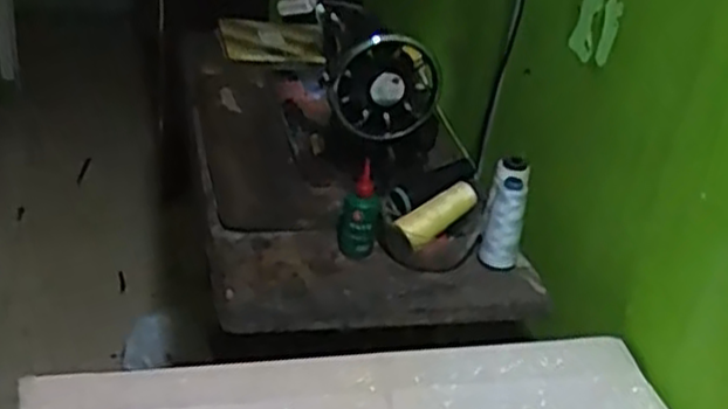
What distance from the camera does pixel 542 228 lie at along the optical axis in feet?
3.789

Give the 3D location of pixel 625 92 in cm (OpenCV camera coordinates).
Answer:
(31.0, -13.2, 104.4)

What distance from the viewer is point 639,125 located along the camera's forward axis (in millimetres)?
1003

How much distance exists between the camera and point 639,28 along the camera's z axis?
102.1cm

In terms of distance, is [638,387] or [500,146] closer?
[638,387]

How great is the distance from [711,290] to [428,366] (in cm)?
29.0

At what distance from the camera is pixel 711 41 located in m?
0.862

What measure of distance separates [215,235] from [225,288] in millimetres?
126

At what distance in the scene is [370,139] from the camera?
113.8 centimetres

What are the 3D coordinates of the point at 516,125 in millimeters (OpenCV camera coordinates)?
(215, -111, 1241)

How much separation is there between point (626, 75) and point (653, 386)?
36.3 cm

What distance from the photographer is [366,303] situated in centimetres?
100.5

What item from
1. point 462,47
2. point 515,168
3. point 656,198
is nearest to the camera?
point 656,198

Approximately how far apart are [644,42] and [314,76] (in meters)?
0.646

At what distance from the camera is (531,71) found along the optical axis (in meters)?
1.227

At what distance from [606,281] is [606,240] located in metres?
0.049

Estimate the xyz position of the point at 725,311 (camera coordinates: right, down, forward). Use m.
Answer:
(0.348, 0.103, 0.848)

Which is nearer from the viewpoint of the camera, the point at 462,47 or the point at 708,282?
the point at 708,282

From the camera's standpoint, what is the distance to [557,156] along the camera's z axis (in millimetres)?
1165

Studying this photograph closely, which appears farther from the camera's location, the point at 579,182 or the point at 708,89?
the point at 579,182

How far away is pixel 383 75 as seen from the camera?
1.107m

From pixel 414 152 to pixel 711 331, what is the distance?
0.480 metres

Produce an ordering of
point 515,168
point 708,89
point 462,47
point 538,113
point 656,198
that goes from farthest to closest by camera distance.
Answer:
point 462,47 > point 538,113 > point 515,168 > point 656,198 > point 708,89
